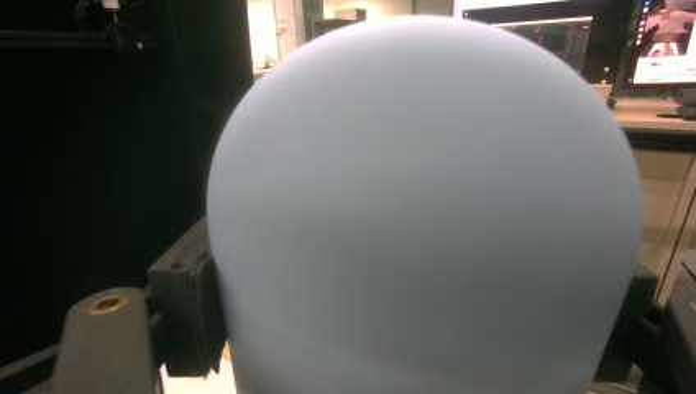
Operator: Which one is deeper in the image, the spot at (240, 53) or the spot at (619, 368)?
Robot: spot at (240, 53)
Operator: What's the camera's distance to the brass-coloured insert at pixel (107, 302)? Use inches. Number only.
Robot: 2.7
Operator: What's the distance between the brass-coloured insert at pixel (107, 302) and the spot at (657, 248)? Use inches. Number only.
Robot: 66.2
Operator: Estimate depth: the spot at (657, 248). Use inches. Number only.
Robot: 50.1
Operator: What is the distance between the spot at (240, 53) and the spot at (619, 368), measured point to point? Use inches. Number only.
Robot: 55.8
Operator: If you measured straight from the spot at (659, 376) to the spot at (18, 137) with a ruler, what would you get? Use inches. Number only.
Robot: 49.9
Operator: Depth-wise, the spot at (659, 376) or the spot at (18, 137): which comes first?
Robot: spot at (659, 376)
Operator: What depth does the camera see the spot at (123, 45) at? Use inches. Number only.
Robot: 41.9
